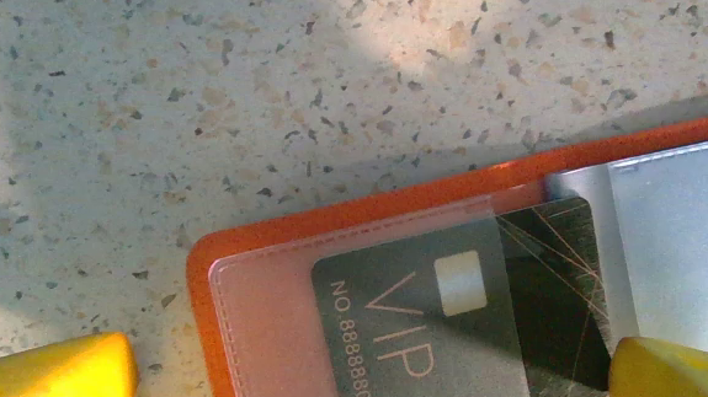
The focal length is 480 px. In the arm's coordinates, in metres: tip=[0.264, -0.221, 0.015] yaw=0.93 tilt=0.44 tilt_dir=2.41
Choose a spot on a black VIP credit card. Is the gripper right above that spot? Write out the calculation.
Black VIP credit card: at (466, 331)
Going straight down, the gripper lands at: (369, 364)
Gap right in the image: about 0.018 m
Gap up in the image: about 0.007 m
Image right, in the arm's axes = (cos(yaw), sin(yaw)) = (cos(0.93), sin(0.93)) = (0.598, 0.802)
Image up, in the arm's axes = (-sin(yaw), cos(yaw)) = (-0.802, 0.598)
Move = gap right * image right + gap up * image up = 0.018 * (0.598, 0.802) + 0.007 * (-0.802, 0.598) = (0.005, 0.019) m
Goal = tip + move = (0.264, -0.221) + (0.005, 0.019) = (0.269, -0.202) m
Length of the move = sqrt(0.005^2 + 0.019^2) = 0.01965 m
Lined up (within 0.02 m)? 0.01965 < 0.02, so yes
